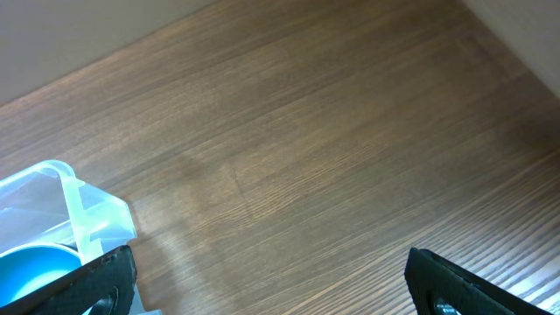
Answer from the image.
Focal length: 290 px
(1) Operator here: in the gripper camera, should I jog up or down to aim at the blue bowl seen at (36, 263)?
Solution: down
(2) Which way is the blue bowl, left or right of the gripper jaws?
Solution: left
